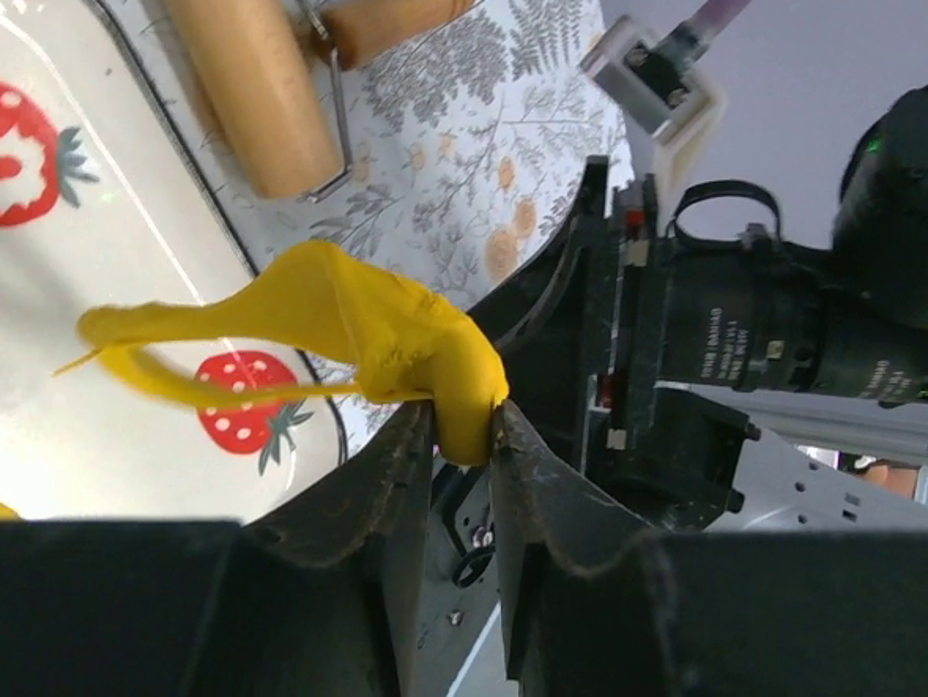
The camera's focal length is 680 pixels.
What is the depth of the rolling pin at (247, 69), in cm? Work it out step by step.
True span ≈ 4.0 cm
Opposite edges: (203, 88), (299, 48)
Span in the image = √((299 - 203)² + (88 - 48)²) = 104 px
Depth = focal length × true span / span in the image = 680 × 4.0 / 104 = 26.2 cm
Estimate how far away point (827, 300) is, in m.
0.24
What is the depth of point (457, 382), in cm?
13.3
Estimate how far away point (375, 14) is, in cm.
31.9
